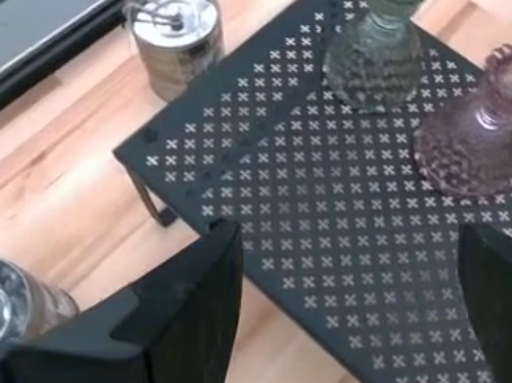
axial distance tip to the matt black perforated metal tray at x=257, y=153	8.2 in.
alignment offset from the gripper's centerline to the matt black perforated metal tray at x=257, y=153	1.7 in left, then 2.0 in down.
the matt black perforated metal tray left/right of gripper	Left.
